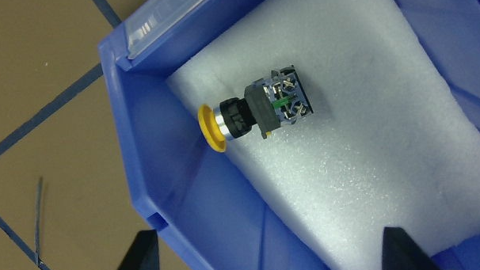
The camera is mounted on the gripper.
From the fingertips, how far forward (along the gripper axis) is the blue bin at pixel x=192, y=195? -> That'd be 58 millimetres.
With respect to the gripper, is the blue bin at pixel x=192, y=195 located on the left or on the right? -> I'm going with left.
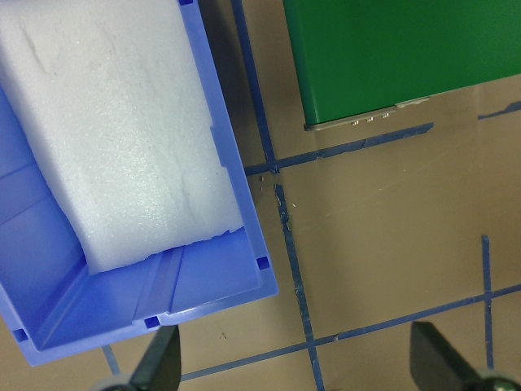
From the fingertips, how far forward (along the gripper axis) is the blue bin at pixel x=62, y=311? -> That'd be 160 millimetres.
With respect to the gripper, is the blue bin at pixel x=62, y=311 located on the left or on the right? -> I'm going with left.
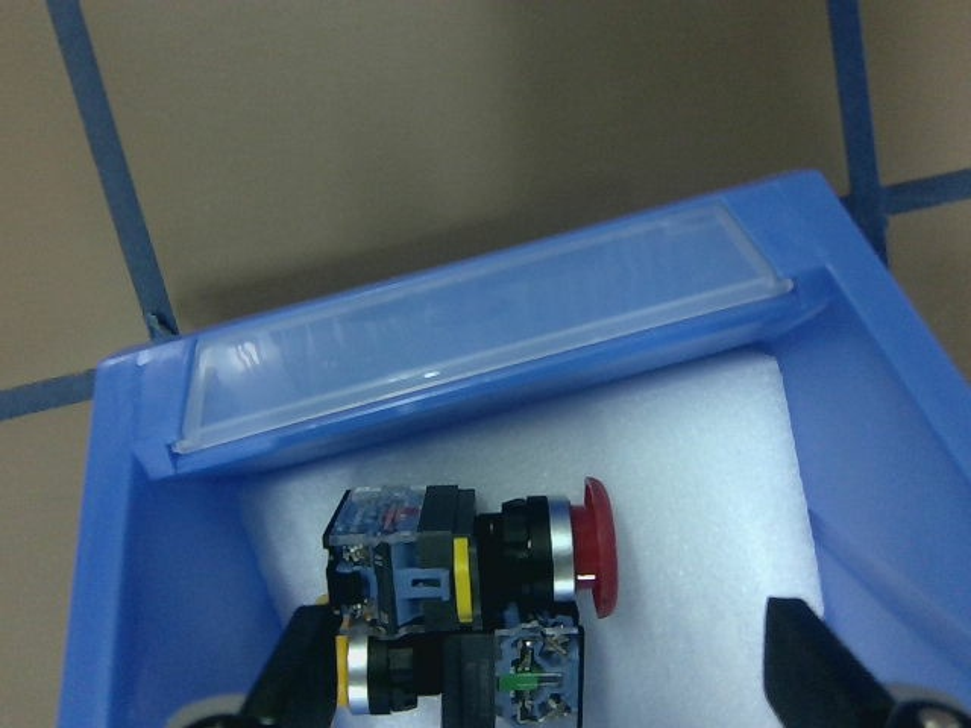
From the fingertips, how far forward (along the gripper axis) is the blue bin at pixel x=763, y=266? -> That'd be 18 millimetres.
With respect to the gripper, is the blue bin at pixel x=763, y=266 located on the left or on the right? -> I'm going with right.
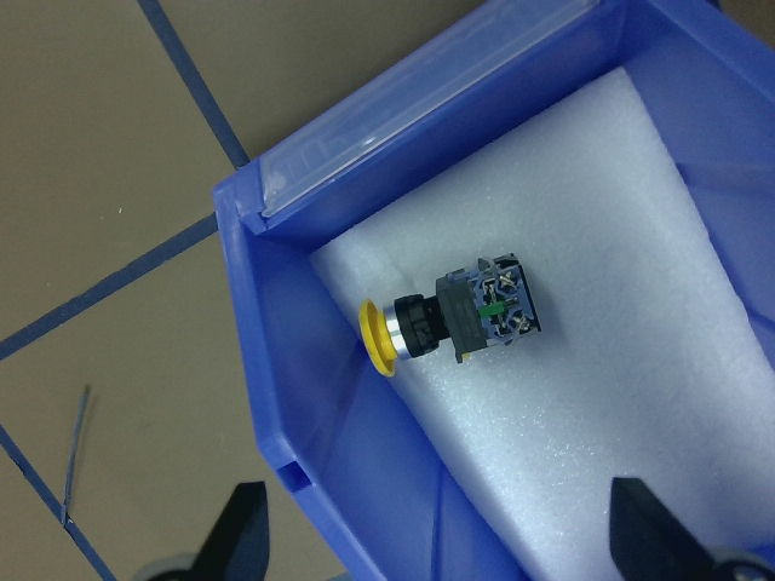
From the fingertips, how far forward (along the gripper axis) is the blue bin at pixel x=343, y=442? -> That'd be 63 millimetres.
With respect to the gripper, is the blue bin at pixel x=343, y=442 located on the left or on the right? -> I'm going with left.
